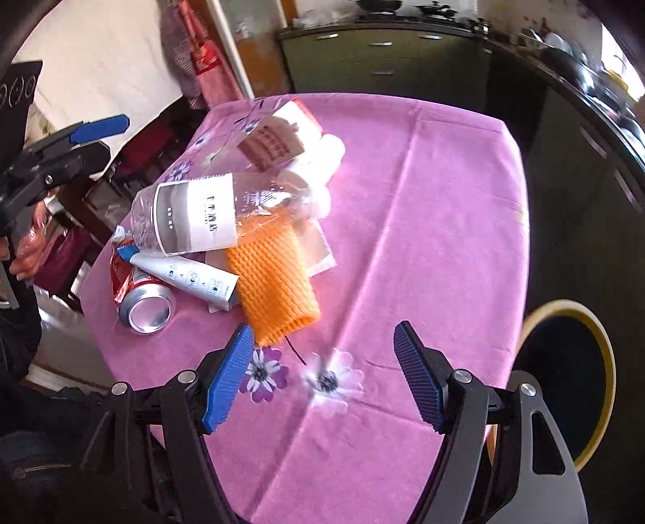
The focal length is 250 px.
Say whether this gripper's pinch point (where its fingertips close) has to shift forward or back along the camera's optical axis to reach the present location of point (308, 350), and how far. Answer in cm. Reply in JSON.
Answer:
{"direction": "forward", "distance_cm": 5.5}

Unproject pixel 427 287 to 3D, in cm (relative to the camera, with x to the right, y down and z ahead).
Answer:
(8.7, 1.7, 18.9)

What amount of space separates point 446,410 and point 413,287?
0.452ft

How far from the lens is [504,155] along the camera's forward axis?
23.4cm

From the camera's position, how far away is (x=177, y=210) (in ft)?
0.522

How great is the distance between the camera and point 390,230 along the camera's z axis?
223 millimetres

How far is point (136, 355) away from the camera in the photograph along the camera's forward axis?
0.691ft

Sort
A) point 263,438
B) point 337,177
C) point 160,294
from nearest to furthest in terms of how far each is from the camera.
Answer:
point 263,438 → point 160,294 → point 337,177

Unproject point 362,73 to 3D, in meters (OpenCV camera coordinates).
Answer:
(0.279, -1.270, 1.264)

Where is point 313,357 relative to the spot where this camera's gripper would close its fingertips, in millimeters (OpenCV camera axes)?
(-6, 33, 52)

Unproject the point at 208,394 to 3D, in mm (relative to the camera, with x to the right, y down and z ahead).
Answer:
(-37, 42, 68)

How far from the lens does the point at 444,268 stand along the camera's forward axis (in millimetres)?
193

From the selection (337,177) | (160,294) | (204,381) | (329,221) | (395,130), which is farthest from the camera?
(395,130)

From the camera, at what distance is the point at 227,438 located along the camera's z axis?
0.514 ft

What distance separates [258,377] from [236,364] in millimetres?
102

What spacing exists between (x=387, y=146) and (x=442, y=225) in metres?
0.140

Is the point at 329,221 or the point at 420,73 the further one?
the point at 420,73

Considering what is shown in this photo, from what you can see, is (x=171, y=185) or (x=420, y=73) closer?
(x=171, y=185)

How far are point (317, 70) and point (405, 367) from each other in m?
1.826

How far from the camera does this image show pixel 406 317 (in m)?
0.181

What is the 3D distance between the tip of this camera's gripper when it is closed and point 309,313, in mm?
50

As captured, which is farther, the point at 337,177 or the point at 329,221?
the point at 337,177

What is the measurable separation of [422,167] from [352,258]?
0.146 meters

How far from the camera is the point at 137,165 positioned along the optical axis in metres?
1.210

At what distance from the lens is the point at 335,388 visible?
0.166 metres

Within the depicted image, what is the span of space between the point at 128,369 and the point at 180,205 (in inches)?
8.09

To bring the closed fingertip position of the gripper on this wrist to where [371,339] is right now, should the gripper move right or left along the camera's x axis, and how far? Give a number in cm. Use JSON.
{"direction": "right", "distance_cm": 3.7}
